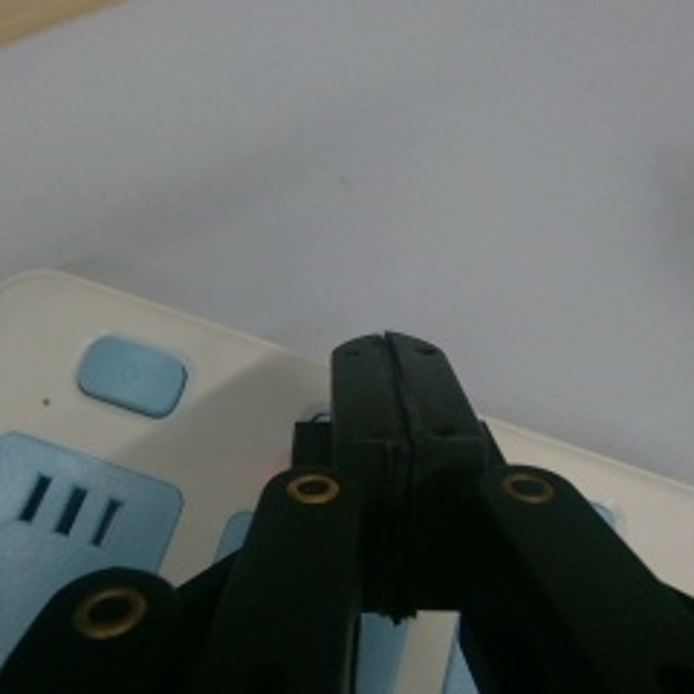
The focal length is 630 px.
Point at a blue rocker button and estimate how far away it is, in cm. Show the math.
Position in the image: (131, 380)
Opposite edges: (81, 358), (183, 392)
Span in the image = √((183 - 81)² + (392 - 358)²) = 108 px
Real span ≈ 1.9 cm
Distance = focal length · real span / span in the image = 630 · 1.9 / 108 = 11.1 cm
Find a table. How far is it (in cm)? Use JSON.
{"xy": [582, 174], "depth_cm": 18.5}
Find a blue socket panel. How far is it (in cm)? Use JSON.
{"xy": [39, 559], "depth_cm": 10.1}
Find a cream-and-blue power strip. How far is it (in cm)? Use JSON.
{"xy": [4, 435], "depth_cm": 10.7}
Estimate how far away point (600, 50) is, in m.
0.20
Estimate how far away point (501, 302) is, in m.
0.17
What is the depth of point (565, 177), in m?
0.18
